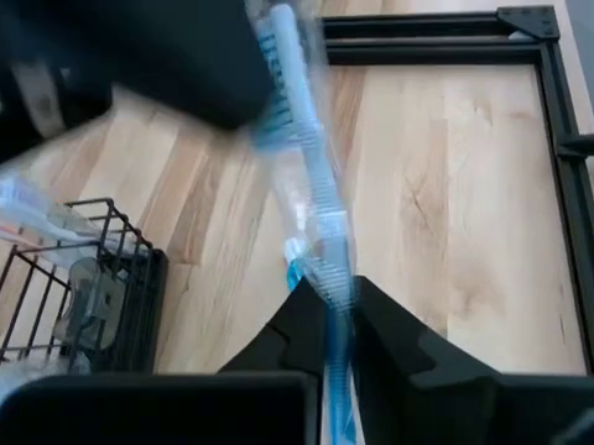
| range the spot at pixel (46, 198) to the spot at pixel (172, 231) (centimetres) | 18.1 |
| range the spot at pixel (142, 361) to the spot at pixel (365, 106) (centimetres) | 34.8 |
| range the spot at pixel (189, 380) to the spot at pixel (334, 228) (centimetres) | 6.1 |
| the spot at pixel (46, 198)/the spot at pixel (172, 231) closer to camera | spot at pixel (46, 198) |
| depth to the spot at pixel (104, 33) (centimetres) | 7.7 |
